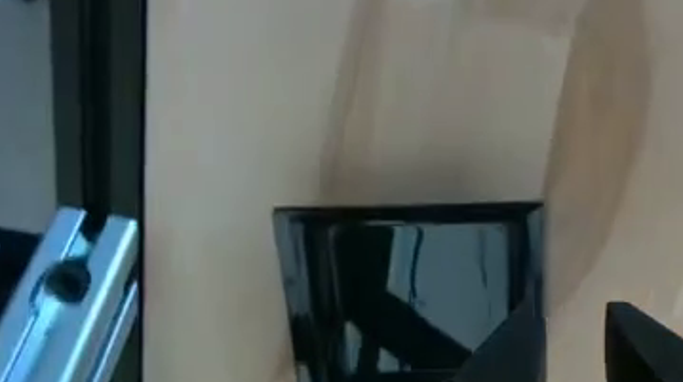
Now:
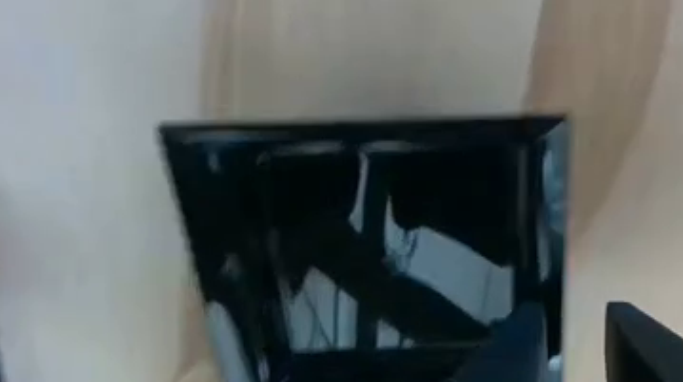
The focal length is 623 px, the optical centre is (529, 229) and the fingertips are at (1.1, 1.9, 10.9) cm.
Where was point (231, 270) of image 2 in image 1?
[309, 308]
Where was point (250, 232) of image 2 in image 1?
[323, 282]
